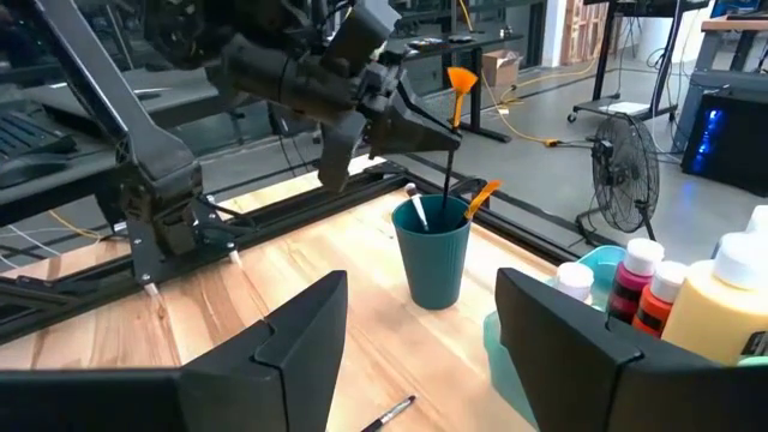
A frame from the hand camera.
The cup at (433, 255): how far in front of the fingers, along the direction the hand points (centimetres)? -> Roughly 24.7 cm.
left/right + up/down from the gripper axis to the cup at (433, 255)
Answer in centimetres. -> Right 3.0 cm, down 11.3 cm.
